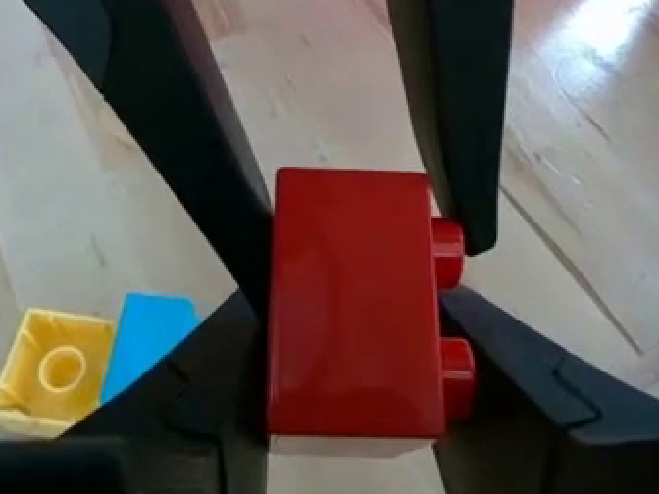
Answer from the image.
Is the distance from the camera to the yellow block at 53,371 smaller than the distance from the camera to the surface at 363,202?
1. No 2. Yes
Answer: 1
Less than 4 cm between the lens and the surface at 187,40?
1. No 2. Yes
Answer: 1
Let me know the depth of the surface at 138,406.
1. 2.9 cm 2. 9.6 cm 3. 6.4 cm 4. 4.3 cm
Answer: 3
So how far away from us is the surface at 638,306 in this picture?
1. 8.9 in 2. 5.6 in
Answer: 1
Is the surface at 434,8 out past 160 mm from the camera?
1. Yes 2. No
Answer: 2
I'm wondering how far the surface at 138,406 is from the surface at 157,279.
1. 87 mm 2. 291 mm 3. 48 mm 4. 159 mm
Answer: 4
